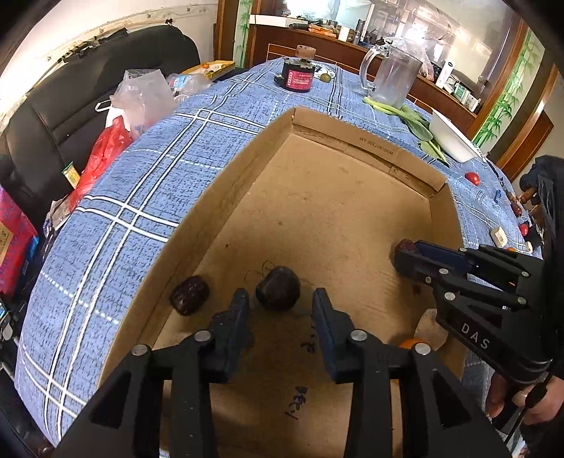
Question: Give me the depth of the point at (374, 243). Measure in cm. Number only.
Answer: 17.1

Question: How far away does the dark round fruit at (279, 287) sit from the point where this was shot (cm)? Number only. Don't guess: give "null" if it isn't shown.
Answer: 11.9

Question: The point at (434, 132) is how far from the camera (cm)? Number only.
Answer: 31.7

